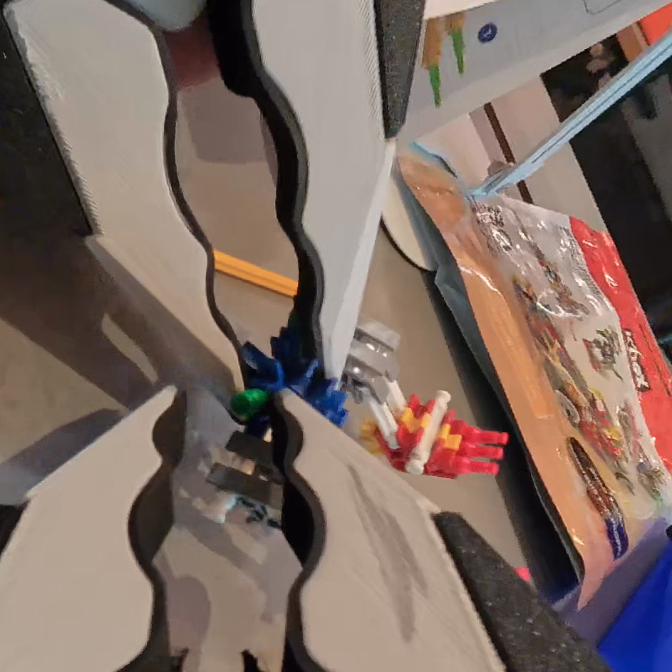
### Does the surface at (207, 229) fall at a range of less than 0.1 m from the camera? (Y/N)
N.

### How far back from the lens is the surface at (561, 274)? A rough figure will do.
48 cm.

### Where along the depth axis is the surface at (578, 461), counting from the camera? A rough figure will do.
34 cm.

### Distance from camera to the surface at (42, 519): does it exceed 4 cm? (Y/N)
Y.

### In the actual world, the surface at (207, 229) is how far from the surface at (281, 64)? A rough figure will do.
11 cm.

